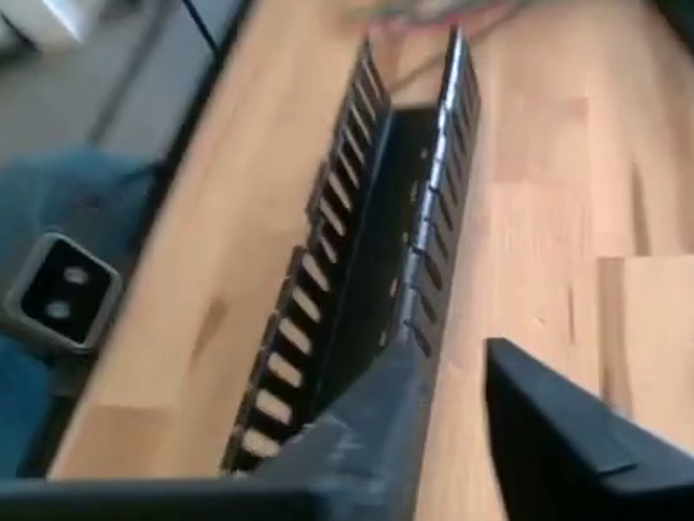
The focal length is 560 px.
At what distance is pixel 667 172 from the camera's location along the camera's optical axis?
222 millimetres

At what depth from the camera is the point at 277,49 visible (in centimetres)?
37.5

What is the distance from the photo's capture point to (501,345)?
0.10m

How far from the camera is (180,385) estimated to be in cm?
25.5

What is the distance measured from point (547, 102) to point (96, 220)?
23.5cm

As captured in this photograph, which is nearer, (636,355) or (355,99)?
(636,355)

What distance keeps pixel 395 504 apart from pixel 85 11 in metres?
2.80

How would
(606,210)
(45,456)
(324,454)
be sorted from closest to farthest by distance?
(324,454) → (606,210) → (45,456)

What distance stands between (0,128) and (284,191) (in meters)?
2.31

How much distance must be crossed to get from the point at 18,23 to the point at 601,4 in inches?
105.45

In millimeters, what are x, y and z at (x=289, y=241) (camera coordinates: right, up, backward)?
(-27, 9, -278)

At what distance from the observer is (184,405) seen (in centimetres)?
24.8

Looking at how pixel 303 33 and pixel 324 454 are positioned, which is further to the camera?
pixel 303 33

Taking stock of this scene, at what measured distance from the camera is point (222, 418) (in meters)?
0.24

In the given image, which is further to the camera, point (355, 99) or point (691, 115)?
point (355, 99)

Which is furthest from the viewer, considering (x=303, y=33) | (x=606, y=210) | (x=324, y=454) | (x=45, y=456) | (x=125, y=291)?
(x=303, y=33)

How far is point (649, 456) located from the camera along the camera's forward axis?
0.06 metres

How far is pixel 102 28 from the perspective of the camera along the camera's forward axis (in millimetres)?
2364

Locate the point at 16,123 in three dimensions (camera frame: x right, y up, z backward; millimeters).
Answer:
(-1200, 498, -2181)

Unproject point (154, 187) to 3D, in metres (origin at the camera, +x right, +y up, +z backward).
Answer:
(-0.110, 0.042, -0.339)

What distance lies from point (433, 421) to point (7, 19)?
2.78m

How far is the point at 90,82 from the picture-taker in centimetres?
214.7

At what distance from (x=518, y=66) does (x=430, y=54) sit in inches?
2.14
